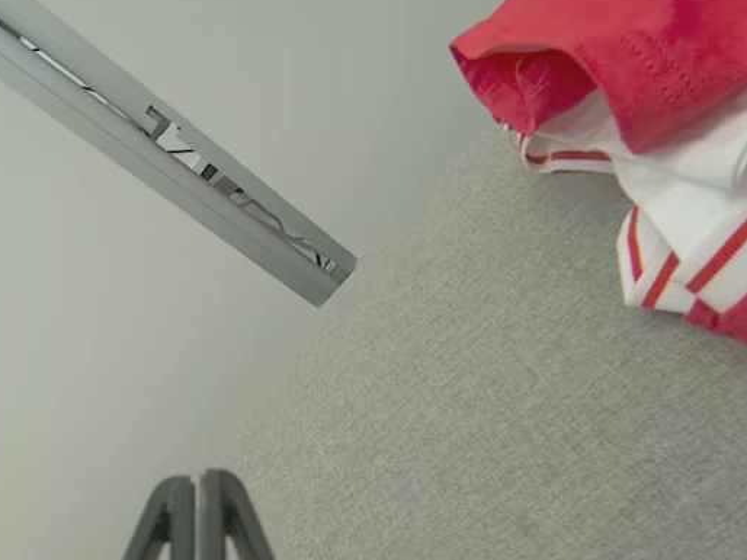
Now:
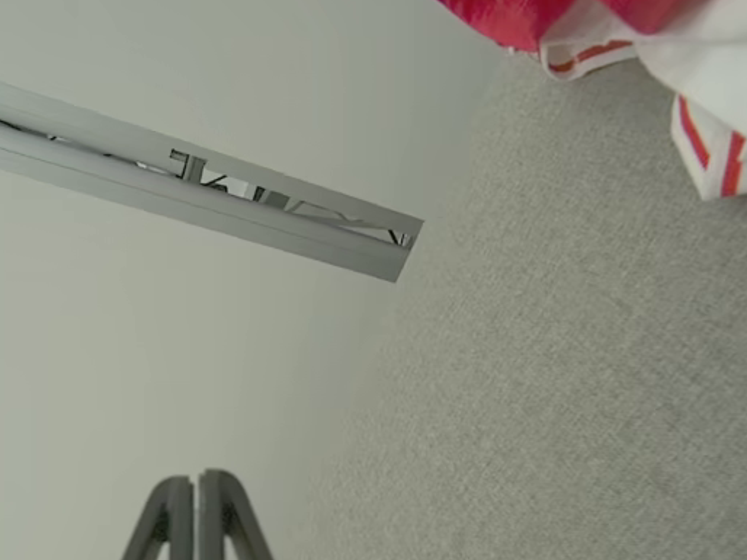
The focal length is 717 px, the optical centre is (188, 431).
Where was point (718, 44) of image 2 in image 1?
[684, 180]
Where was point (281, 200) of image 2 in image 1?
[231, 189]
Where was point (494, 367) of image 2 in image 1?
[403, 397]
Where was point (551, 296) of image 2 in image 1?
[471, 350]
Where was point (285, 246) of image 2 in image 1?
[225, 237]
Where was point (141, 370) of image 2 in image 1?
[50, 309]
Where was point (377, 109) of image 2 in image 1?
[346, 140]
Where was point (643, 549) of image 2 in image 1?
out of view
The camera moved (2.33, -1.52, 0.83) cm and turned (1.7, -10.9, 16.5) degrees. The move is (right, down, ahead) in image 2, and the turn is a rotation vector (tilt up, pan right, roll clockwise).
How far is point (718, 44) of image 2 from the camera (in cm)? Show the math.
Match in image 1: (684, 180)
Lens distortion: too large to triangulate
Depth by eye ≈ 15.7 cm
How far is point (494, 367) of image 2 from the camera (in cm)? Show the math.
Match in image 1: (403, 397)
Lens distortion: small
With the camera's turn undone = (403, 397) rotated by (-1.7, 10.9, -16.5) degrees = (542, 332)
Shift in x = 542 - 494 = 48 px
Pixels from centre = 542 - 188 = 354 px
Depth = (focal length * move right - pixels from centre * move ahead) / shift = (717 * 2.33 - 354 * 0.83) / 48 = (1670.61 - 293.82) / 48 = 1376.79 / 48 = 28.7 cm
